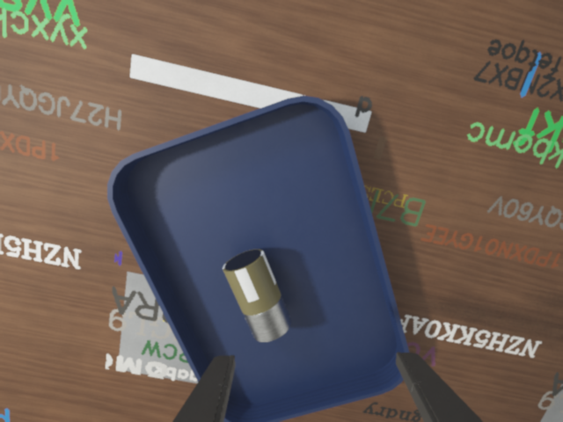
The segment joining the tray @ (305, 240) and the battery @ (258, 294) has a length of 45 millimetres.
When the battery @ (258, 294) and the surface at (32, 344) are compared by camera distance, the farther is the surface at (32, 344).
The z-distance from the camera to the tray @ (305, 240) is 191 millimetres.
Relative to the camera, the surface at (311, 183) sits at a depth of 181 millimetres.
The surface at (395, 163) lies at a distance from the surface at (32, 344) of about 276 millimetres.
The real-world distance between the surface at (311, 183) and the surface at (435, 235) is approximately 87 millimetres.
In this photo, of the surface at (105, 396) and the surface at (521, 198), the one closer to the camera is the surface at (521, 198).
